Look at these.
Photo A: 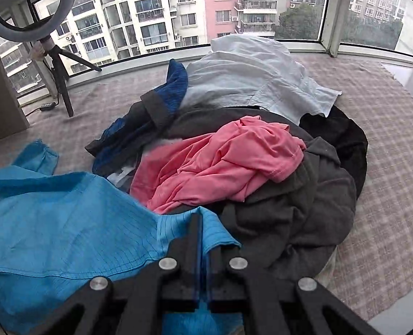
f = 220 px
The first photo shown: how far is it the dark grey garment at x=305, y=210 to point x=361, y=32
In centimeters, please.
77.1
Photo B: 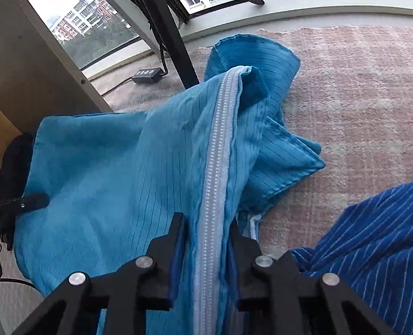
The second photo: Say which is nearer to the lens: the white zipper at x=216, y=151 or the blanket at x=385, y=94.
white zipper
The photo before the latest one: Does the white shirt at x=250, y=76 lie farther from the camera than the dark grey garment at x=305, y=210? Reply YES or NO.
YES.
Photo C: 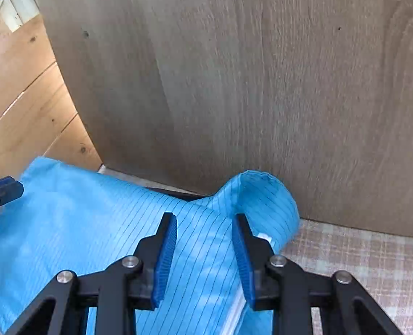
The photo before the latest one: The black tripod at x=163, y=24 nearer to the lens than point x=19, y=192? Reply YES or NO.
YES.
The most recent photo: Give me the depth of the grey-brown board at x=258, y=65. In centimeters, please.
13.2
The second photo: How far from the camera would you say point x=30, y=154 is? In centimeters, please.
41.1
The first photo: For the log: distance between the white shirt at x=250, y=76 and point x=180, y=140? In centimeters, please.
17.6
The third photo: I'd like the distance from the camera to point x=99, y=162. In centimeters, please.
35.6
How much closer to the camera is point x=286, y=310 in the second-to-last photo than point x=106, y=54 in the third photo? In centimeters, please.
12.1
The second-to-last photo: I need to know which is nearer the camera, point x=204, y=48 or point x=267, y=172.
point x=267, y=172
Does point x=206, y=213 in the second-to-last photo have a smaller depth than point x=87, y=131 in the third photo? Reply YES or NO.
YES.
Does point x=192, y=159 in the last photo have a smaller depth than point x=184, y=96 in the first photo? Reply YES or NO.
YES.
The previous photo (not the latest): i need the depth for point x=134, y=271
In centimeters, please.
7.3
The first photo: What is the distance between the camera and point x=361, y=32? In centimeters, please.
54.5
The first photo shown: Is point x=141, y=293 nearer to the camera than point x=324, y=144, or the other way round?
point x=141, y=293
